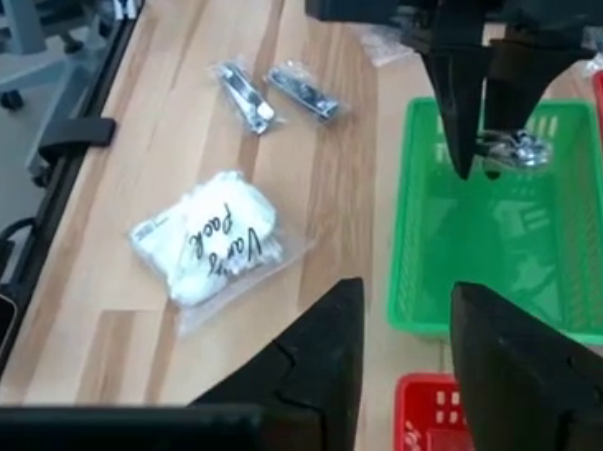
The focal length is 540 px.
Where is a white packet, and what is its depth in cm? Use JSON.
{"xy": [211, 237], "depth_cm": 34.1}
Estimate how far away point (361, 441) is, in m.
0.29
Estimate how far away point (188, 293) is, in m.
0.33
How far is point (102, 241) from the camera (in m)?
0.38
